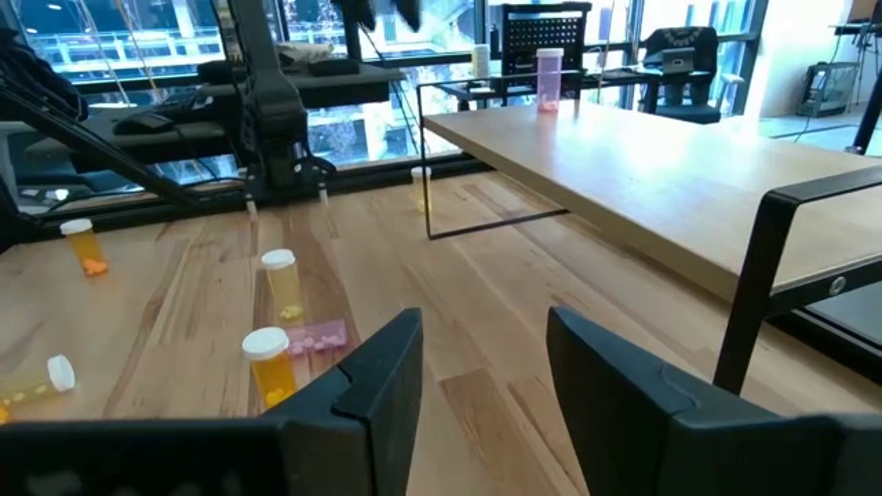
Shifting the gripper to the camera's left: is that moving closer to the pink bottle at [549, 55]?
no

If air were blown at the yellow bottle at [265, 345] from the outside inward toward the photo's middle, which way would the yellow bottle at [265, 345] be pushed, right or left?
right

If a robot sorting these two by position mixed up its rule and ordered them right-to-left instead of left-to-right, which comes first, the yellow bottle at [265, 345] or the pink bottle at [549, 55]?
the pink bottle

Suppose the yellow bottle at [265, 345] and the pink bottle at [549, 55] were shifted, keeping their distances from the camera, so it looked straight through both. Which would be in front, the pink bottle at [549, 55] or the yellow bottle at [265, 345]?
the yellow bottle

